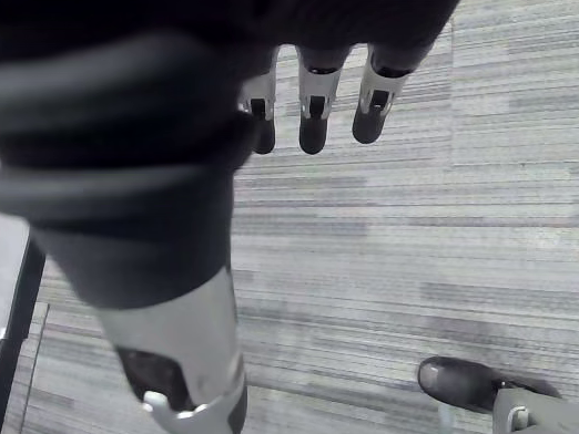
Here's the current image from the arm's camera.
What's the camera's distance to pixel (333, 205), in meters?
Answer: 0.689 m.
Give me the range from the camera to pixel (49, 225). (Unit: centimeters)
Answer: 4.3 cm.
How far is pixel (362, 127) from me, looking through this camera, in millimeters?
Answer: 164 mm.
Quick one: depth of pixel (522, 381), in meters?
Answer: 0.515 m.
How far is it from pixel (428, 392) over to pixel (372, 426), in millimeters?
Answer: 111 mm.
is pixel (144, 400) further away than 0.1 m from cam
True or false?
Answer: False.
